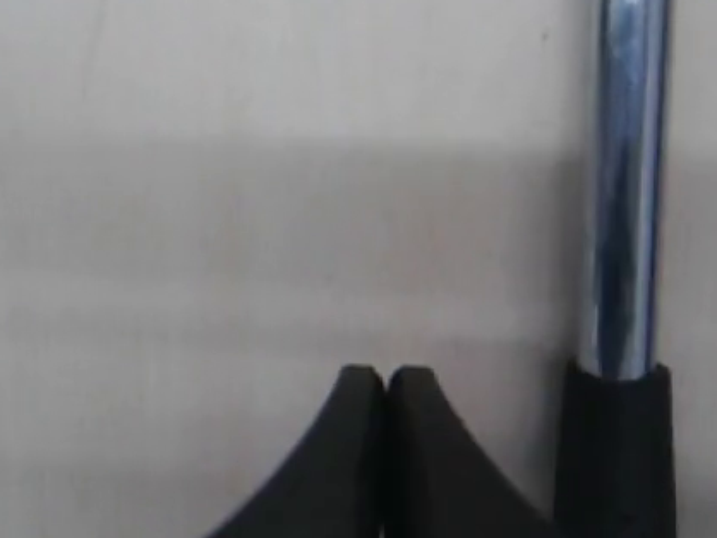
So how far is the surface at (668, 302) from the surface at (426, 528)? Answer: Roughly 85 millimetres.
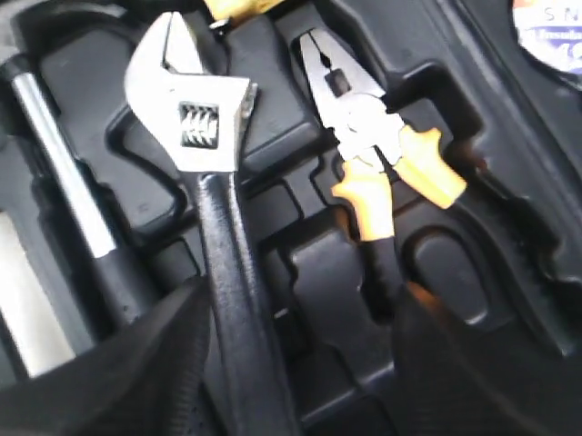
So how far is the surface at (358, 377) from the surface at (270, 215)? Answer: Roughly 74 millimetres.
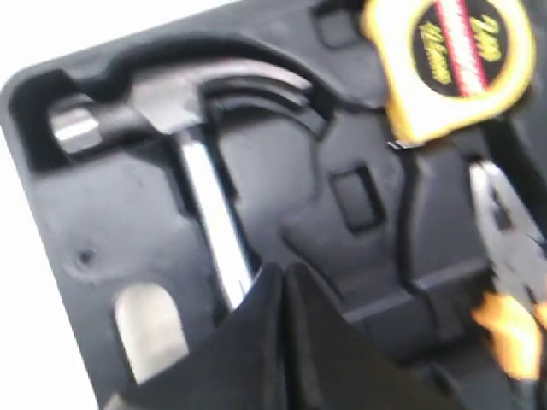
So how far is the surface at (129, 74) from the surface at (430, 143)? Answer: Roughly 129 millimetres.
